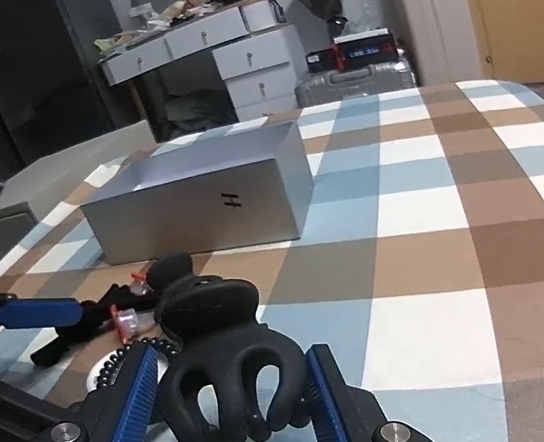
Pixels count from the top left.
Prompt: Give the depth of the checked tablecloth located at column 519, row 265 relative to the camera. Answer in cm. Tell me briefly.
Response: Roughly 20 cm from the viewpoint.

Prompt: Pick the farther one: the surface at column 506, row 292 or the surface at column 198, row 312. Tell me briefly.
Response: My answer is the surface at column 506, row 292.

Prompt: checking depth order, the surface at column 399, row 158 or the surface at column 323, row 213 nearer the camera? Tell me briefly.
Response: The surface at column 323, row 213, by the look of it.

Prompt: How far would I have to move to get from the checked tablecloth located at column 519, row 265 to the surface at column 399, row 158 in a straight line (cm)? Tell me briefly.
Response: I'd say 19 cm.

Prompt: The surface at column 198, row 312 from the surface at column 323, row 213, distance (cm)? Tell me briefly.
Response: 22 cm or so.

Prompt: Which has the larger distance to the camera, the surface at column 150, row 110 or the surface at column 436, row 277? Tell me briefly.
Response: Looks like the surface at column 150, row 110.

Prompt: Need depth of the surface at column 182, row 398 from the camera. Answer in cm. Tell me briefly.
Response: The depth is 11 cm.

